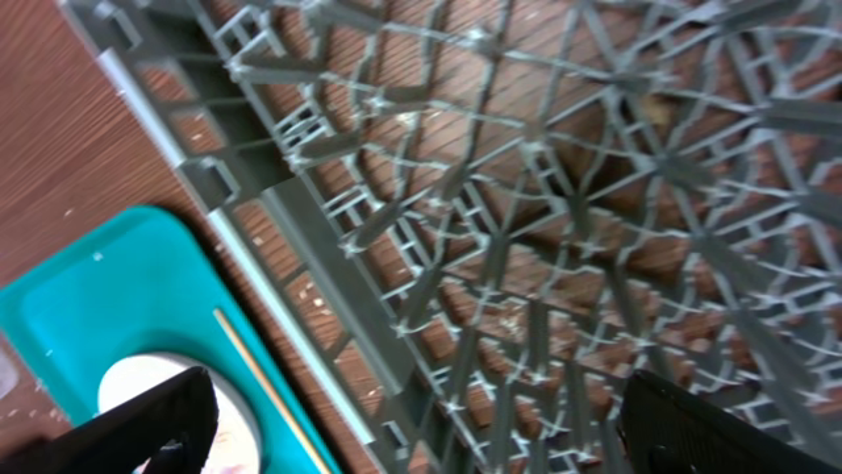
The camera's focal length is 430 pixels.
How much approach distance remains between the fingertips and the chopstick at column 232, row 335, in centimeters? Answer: 24.0 centimeters.
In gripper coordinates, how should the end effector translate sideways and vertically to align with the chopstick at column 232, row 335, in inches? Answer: 6.7 inches left, 6.7 inches down.
